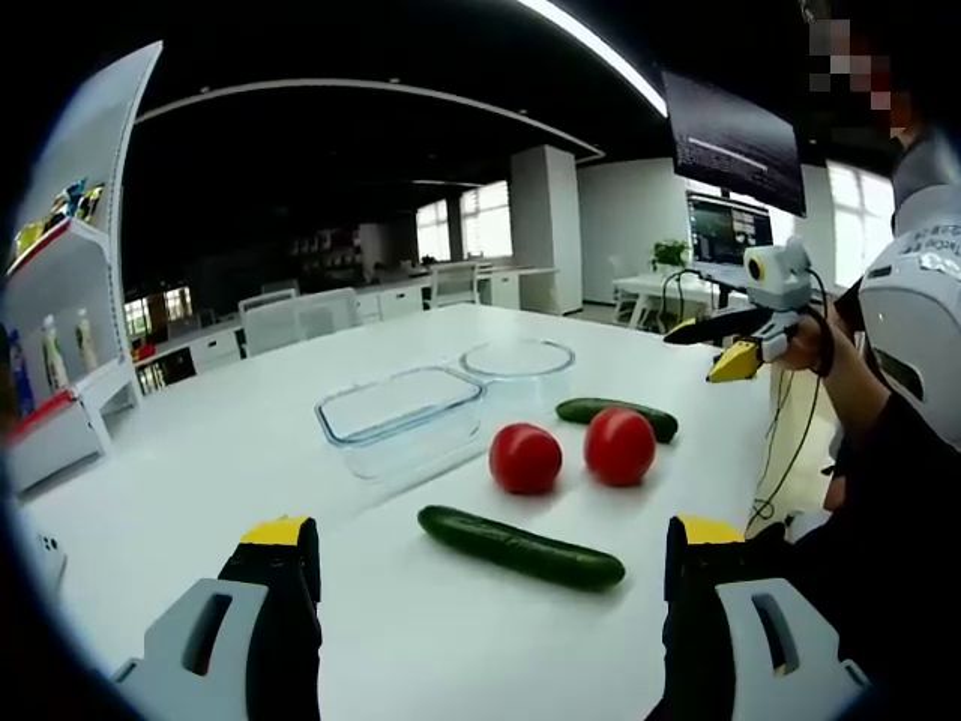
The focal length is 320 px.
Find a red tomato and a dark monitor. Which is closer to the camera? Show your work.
Red tomato: pixel (526, 451), depth ≈ 26.8 cm
Dark monitor: pixel (712, 138), depth ≈ 51.8 cm
Compare the depths: 26.8 < 51.8
Answer: red tomato
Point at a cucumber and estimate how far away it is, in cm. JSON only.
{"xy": [575, 567], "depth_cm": 17.3}
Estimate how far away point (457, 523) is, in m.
0.22
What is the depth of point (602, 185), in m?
4.17
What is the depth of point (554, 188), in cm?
368.9
